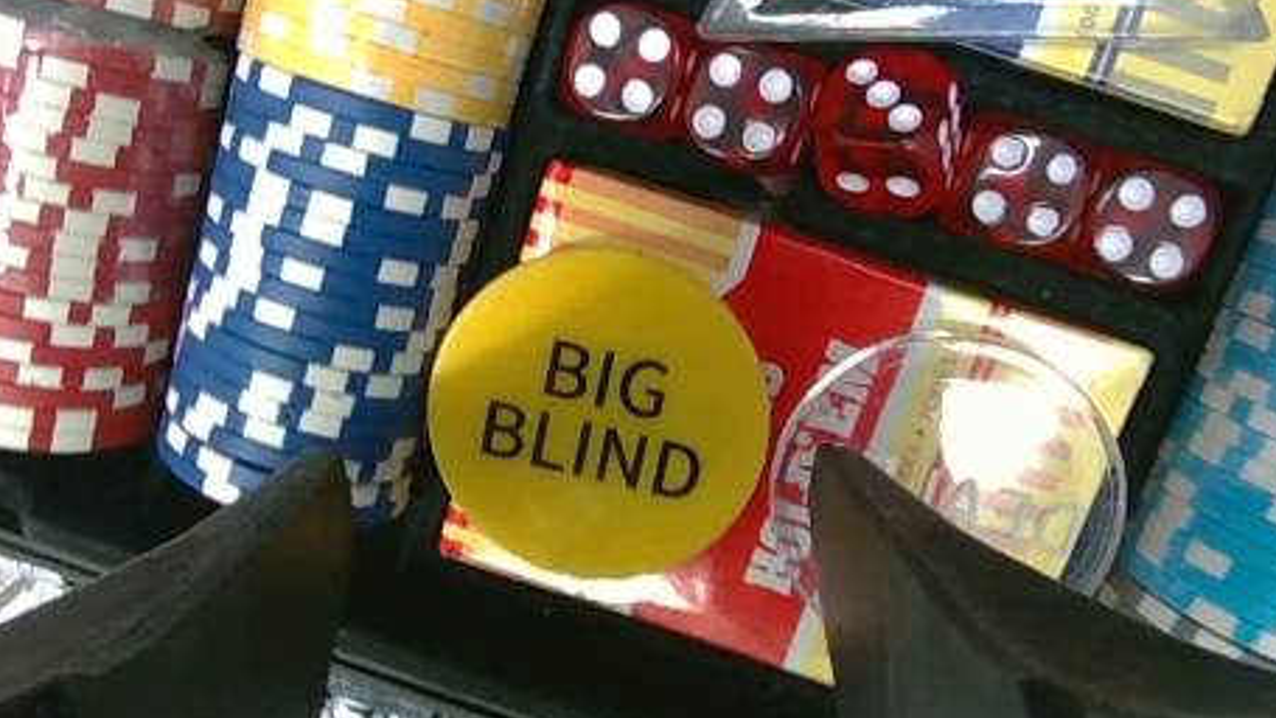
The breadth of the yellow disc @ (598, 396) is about 0.048 metres.
